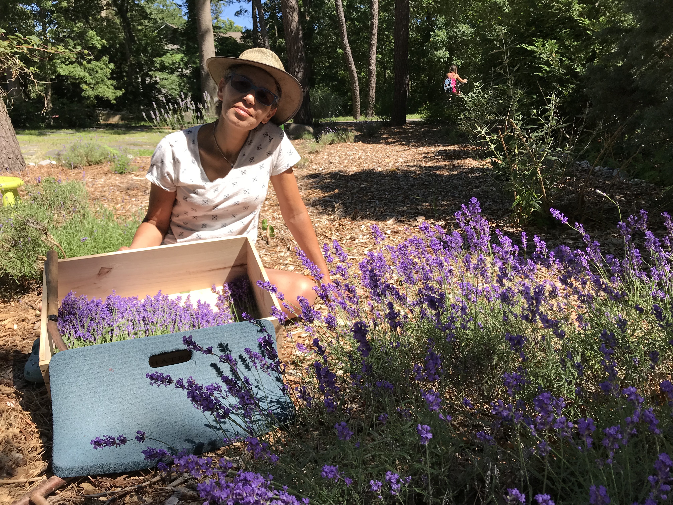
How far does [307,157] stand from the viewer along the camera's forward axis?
28.5 ft

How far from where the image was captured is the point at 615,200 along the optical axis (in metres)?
4.78

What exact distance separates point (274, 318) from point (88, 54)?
19.1 m

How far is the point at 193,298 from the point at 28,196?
3.14 meters

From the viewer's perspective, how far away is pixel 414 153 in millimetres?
9203

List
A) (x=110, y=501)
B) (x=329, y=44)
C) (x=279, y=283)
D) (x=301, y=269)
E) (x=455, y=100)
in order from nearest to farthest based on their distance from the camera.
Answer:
(x=110, y=501) → (x=279, y=283) → (x=301, y=269) → (x=455, y=100) → (x=329, y=44)

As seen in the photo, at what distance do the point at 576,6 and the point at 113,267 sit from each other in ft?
28.0

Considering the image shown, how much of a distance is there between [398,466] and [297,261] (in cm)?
277

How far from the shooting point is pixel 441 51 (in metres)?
25.6

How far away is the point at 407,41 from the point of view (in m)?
13.3

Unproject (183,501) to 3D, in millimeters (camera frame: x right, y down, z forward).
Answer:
(-549, 894, 1799)

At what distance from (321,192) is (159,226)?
11.9ft

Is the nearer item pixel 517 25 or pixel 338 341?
pixel 338 341

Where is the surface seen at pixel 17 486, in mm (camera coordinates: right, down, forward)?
(-1226, 897, 1924)

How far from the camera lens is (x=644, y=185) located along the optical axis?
17.2 feet

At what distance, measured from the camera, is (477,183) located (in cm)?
634

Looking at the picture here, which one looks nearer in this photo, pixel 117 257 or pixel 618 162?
pixel 117 257

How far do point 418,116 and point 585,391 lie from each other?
19.2 meters

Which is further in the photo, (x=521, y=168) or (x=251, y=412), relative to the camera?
(x=521, y=168)

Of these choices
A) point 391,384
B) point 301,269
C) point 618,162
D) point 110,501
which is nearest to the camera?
point 391,384

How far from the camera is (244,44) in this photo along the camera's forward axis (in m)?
27.5

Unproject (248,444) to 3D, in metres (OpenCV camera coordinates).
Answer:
(-0.27, 0.58, 1.52)

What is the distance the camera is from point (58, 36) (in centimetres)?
1991
